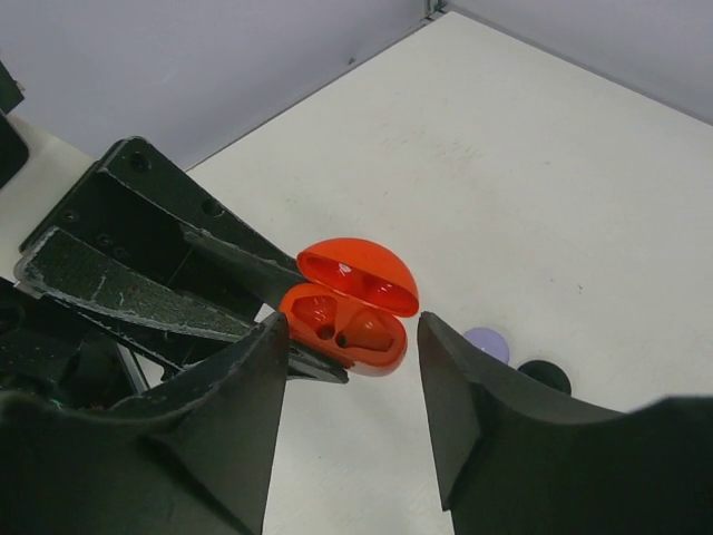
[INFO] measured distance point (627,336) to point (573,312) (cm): 5.1
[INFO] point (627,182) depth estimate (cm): 49.8
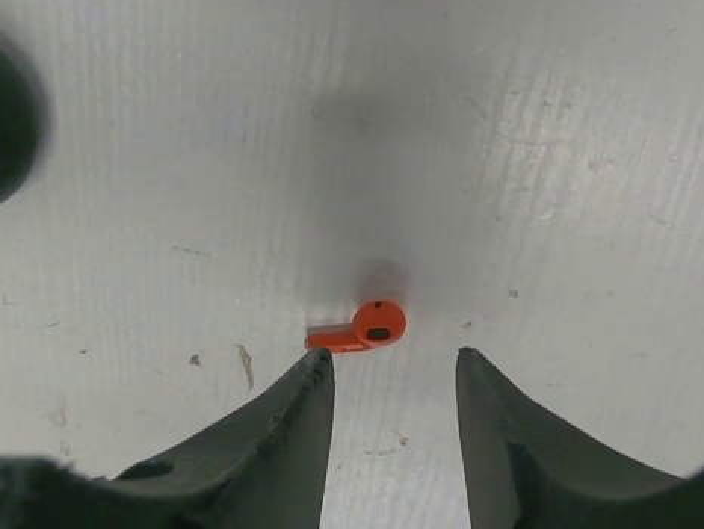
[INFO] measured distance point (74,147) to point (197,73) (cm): 4.1
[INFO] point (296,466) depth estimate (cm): 9.6
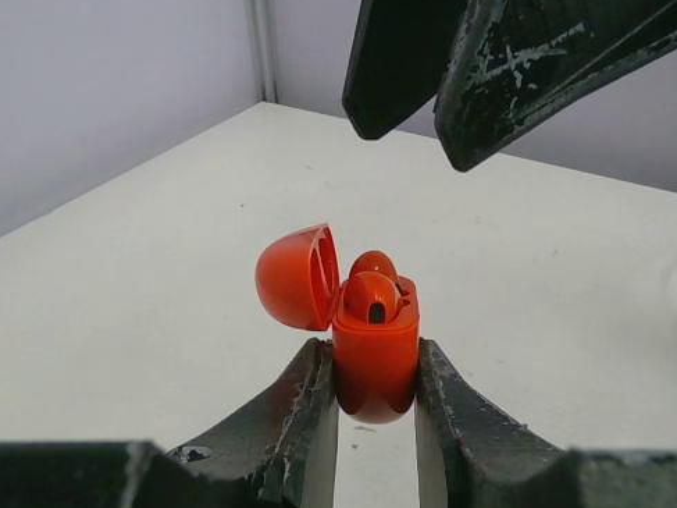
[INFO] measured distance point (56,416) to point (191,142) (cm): 47.5
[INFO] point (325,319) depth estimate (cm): 12.5
